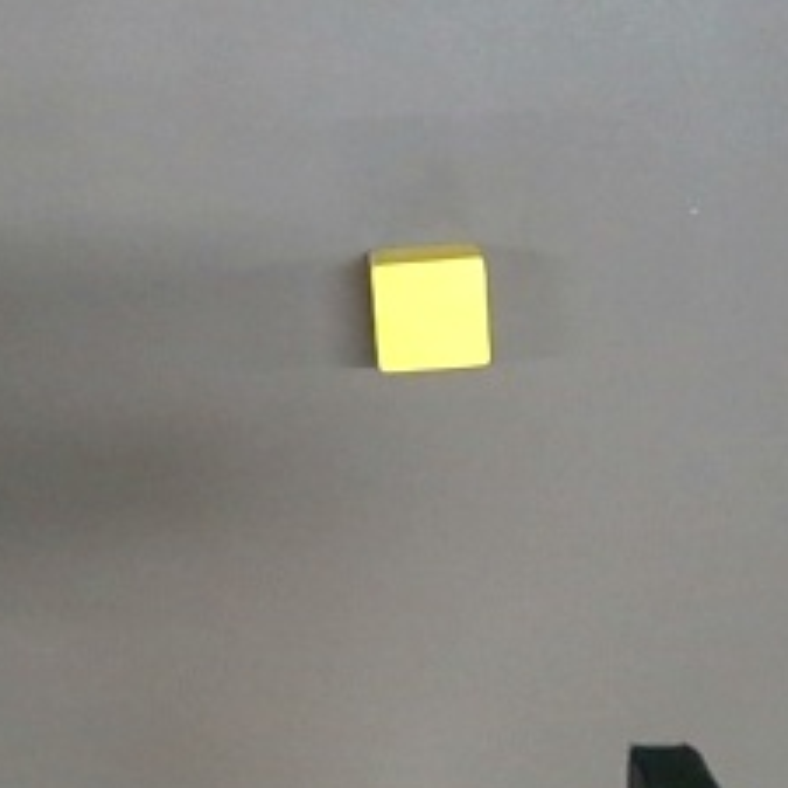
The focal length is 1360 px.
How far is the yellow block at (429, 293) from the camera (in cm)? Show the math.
Actual size ≈ 5.4 cm
Endpoints: (426, 246), (435, 369)
Size in pixels = √((435 - 426)² + (369 - 246)²) = 123 px
Distance from the camera = focal length · actual size / size in pixels = 1360 · 5.4 / 123 = 59.7 cm
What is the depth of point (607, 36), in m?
0.62
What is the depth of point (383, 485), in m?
0.66
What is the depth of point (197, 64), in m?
0.63
